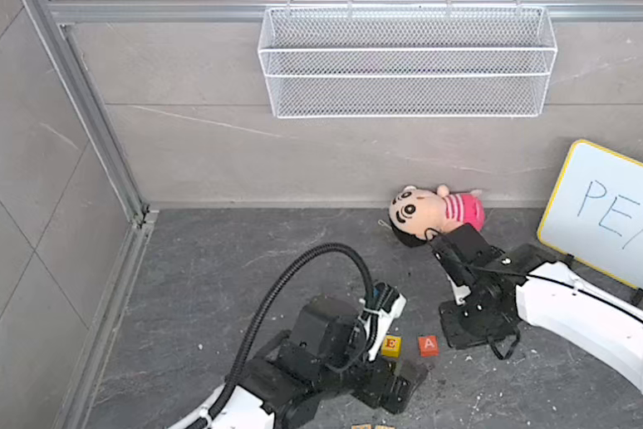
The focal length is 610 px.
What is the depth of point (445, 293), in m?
1.097
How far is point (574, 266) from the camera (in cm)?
113.7
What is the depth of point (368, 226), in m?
1.199
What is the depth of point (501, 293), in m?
0.683
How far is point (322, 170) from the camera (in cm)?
121.2
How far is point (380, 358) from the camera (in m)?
0.736
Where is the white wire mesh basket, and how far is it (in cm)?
(311, 72), 95.5 cm
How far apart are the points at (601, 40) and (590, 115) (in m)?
0.141
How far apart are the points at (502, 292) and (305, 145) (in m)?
0.624
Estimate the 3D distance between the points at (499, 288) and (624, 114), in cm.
60.2
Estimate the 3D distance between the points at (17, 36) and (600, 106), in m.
0.944
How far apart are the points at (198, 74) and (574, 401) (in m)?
0.827
